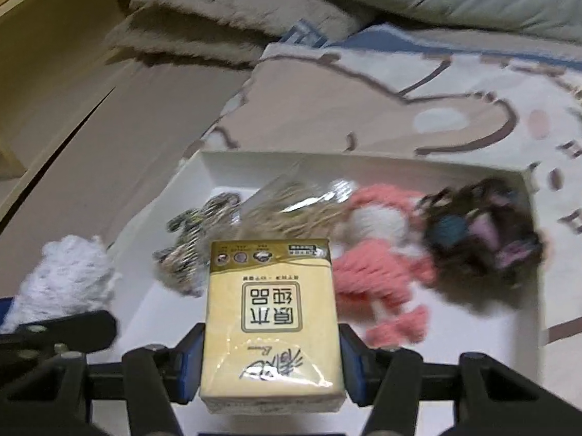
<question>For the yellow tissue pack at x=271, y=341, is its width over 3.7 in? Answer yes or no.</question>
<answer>no</answer>
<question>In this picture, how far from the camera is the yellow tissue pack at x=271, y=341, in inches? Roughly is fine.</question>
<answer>5 in</answer>
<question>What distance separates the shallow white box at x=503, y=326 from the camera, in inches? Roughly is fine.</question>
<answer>9 in</answer>
